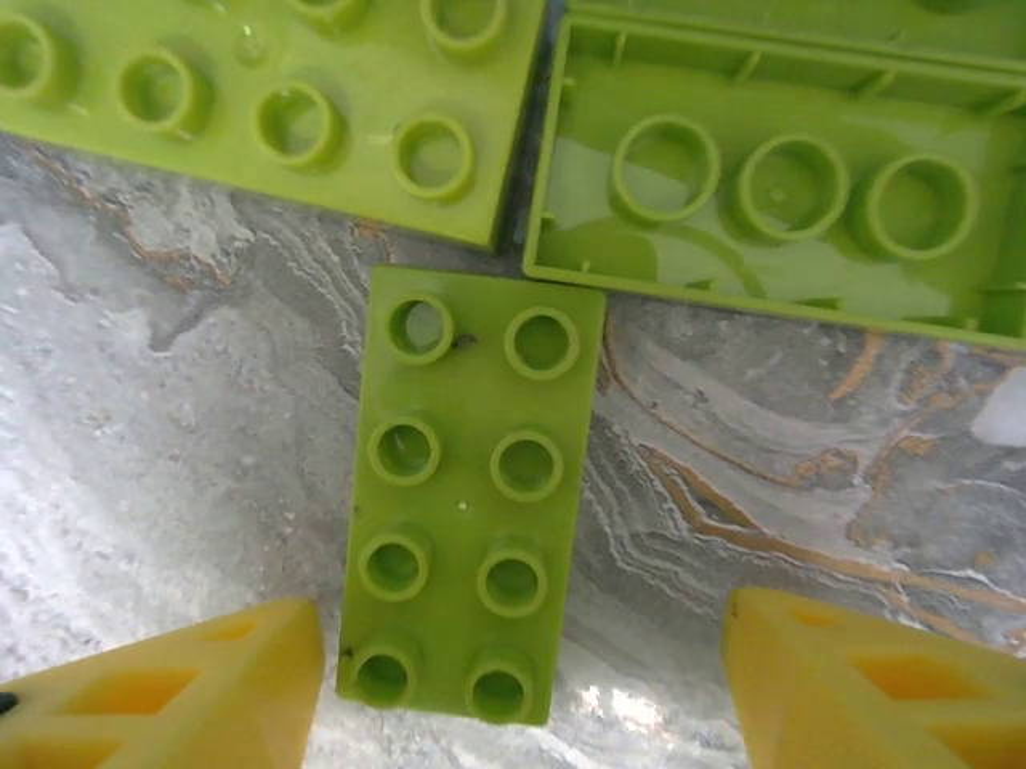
Width-wise, the small green lego at pixel (x=478, y=364) comes in at 3.1 cm.
Measured along its longest side, the small green lego at pixel (x=478, y=364) is about 6.2 cm.
